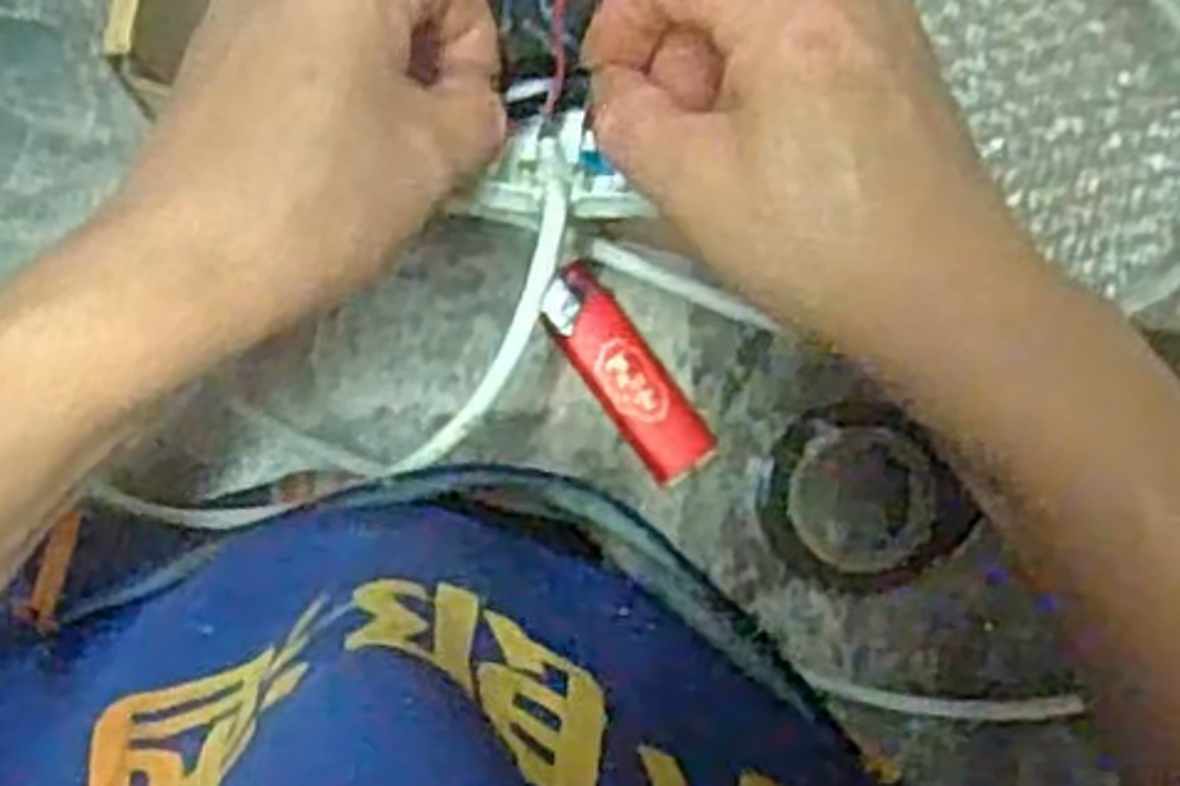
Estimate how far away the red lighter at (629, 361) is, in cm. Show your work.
Edges: (554, 276), (695, 471)
Actual size ≈ 8.3 cm
Size in the image = sqrt((695 - 554)^2 + (471 - 276)^2) = 241 px
Focal length ≈ 1550 px
Depth = focal length * actual size / size in the image = 1550 * 8.3 / 241 = 53.4 cm
